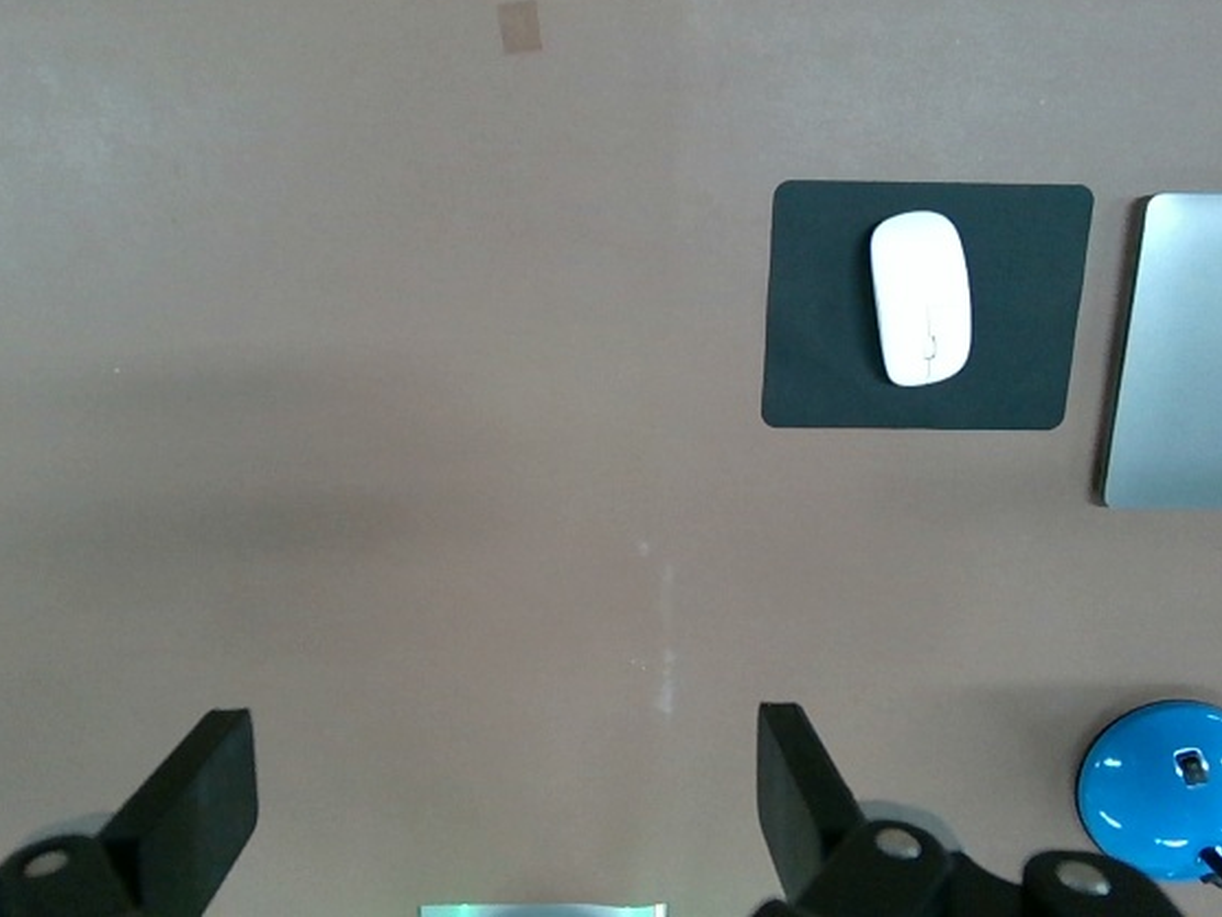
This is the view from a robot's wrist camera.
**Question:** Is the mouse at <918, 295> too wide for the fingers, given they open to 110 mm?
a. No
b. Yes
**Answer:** a

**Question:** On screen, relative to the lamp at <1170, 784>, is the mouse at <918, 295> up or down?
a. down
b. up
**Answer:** b

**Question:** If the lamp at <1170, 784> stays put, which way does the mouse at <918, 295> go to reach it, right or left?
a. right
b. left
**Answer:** a

